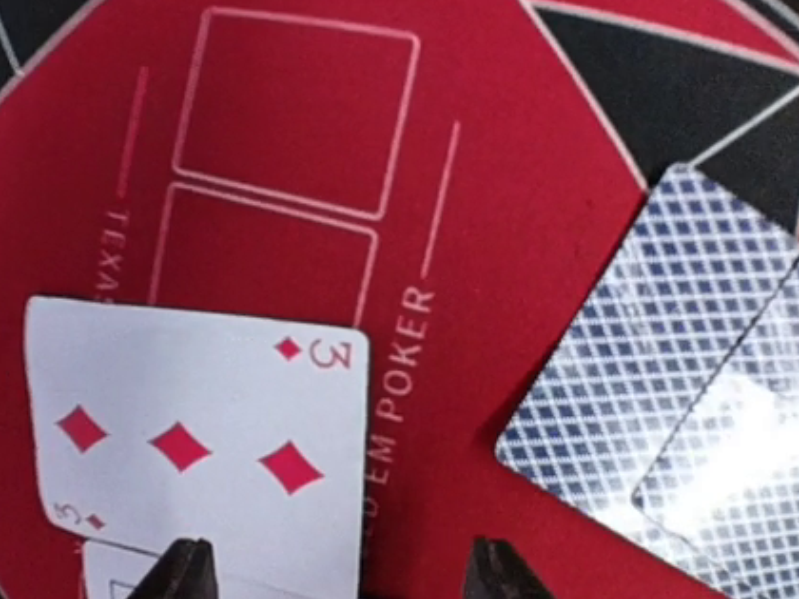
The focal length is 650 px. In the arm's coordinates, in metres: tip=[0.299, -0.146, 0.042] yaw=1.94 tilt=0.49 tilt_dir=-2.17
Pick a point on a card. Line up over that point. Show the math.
Card: at (185, 425)
Going straight down, the gripper lands at: (386, 493)
Offset right in the picture ~ -0.044 m
Offset up in the picture ~ 0.010 m
Picture right, in the arm's axes = (cos(yaw), sin(yaw)) = (cos(1.94), sin(1.94)) = (-0.361, 0.933)
Picture up, in the arm's axes = (-sin(yaw), cos(yaw)) = (-0.933, -0.361)
Move = offset right * picture right + offset up * picture up = -0.044 * (-0.361, 0.933) + 0.010 * (-0.933, -0.361) = (0.007, -0.045) m
Goal = tip + move = (0.299, -0.146) + (0.007, -0.045) = (0.306, -0.191) m
Distance to move = sqrt(0.007**2 + (-0.045)**2) = 0.046 m
Lined up before the move (within 0.02 m)? 0.046 >= 0.02, so no
